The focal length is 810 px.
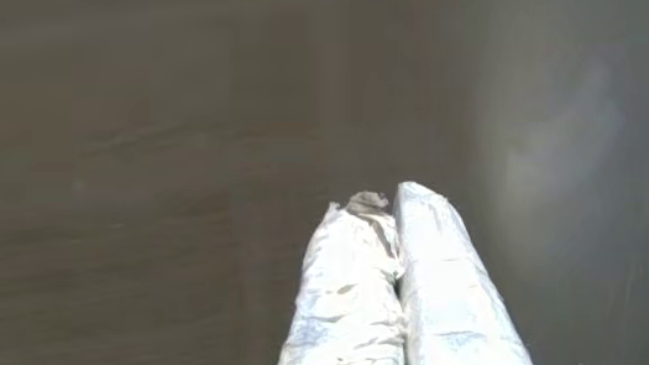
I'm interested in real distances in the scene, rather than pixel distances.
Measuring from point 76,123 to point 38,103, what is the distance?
0.058 feet

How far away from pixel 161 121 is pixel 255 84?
4.5cm

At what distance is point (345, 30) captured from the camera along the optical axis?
1.196 ft

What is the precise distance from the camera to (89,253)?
0.388m

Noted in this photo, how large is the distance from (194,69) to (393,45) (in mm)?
90

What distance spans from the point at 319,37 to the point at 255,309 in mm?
149

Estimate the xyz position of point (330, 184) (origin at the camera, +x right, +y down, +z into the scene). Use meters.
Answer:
(0.003, 0.002, 0.399)

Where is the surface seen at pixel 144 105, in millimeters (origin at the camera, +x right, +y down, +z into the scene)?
(-81, -33, 361)

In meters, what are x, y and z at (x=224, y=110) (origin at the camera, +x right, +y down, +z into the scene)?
(-0.046, -0.032, 0.369)

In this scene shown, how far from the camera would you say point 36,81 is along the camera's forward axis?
0.345m

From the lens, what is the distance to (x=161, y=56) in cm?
35.2

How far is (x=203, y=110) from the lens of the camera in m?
0.367

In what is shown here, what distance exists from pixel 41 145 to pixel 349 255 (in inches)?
10.73

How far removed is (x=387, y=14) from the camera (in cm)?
36.5

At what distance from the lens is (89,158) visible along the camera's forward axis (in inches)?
14.41

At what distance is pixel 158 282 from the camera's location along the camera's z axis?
404mm

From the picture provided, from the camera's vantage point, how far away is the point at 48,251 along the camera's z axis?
0.383 metres
